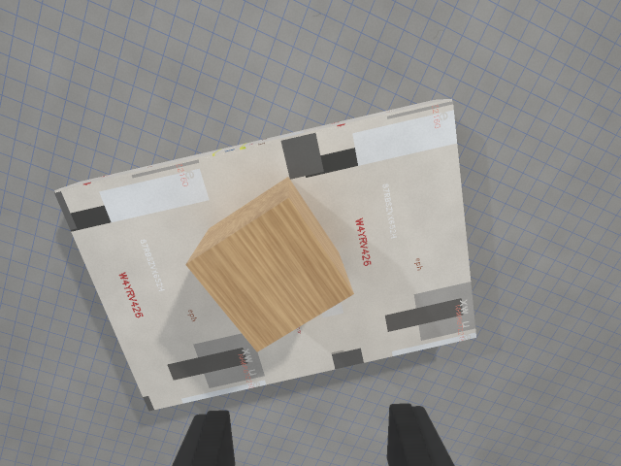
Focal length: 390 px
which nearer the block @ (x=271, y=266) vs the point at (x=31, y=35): the block @ (x=271, y=266)
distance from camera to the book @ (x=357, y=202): 0.197 m
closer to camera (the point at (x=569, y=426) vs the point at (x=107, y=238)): the point at (x=107, y=238)
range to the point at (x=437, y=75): 0.205 m
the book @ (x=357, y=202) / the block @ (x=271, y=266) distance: 0.065 m
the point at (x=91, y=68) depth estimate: 0.194 m
